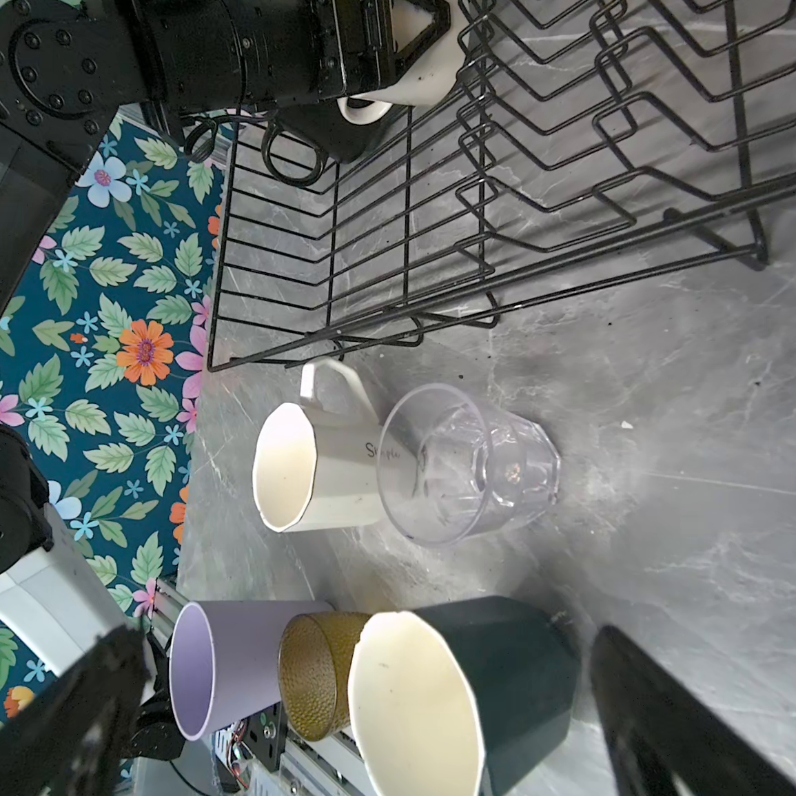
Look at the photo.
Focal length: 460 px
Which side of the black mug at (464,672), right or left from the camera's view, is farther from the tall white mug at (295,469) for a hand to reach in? Right
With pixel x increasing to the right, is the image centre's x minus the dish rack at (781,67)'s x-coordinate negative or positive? Negative
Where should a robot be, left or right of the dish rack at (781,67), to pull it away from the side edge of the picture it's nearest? Left
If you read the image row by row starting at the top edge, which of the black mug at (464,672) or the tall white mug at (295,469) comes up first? The tall white mug
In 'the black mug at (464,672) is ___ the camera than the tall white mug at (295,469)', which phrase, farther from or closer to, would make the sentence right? Closer to
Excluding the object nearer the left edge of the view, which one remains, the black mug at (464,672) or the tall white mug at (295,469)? The black mug
